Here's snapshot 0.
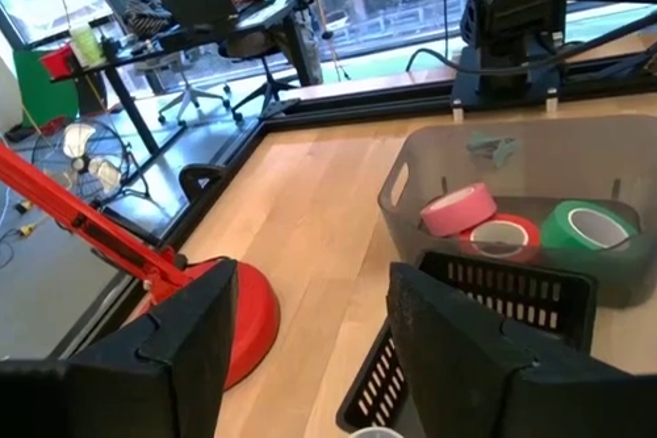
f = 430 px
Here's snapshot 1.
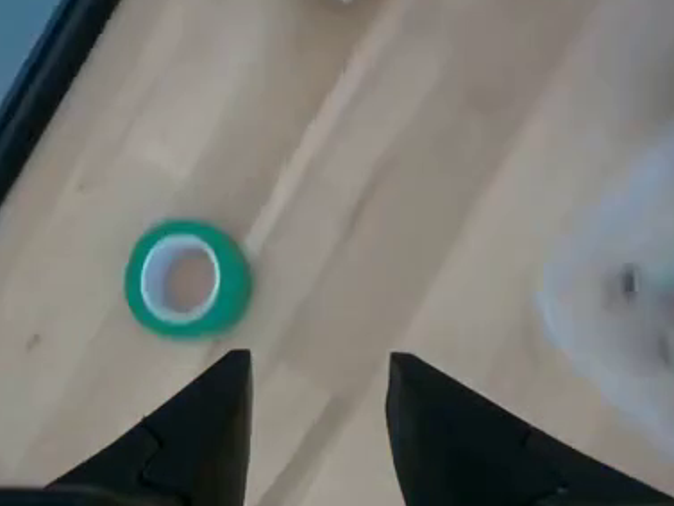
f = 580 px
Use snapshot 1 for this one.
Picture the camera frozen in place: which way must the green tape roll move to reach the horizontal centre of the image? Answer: right
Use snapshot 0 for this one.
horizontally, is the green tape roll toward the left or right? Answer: right
